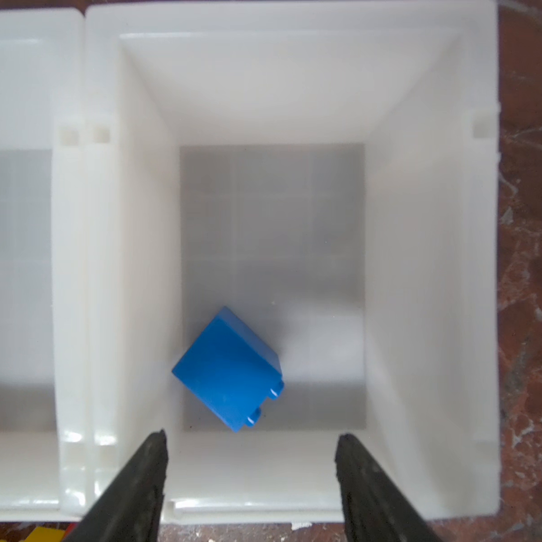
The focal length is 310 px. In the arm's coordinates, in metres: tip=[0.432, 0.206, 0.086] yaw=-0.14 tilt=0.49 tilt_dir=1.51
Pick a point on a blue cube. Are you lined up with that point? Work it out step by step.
Blue cube: pixel (227, 367)
Where the gripper would land: (249, 397)
Error right in the picture ≈ -0.010 m
Error up in the picture ≈ 0.012 m
Picture right, in the arm's axes = (cos(yaw), sin(yaw)) = (cos(-0.14), sin(-0.14)) = (0.990, -0.140)
Picture up, in the arm's axes = (-sin(yaw), cos(yaw)) = (0.140, 0.990)
Move = error right · picture right + error up · picture up = -0.010 · (0.990, -0.140) + 0.012 · (0.140, 0.990) = (-0.008, 0.013) m
Goal = tip + move = (0.432, 0.206) + (-0.008, 0.013) = (0.424, 0.219) m
Length of the move = √((-0.008)² + 0.013²) = 0.015 m
Lined up (within 0.02 m)? 0.015 < 0.02, so yes
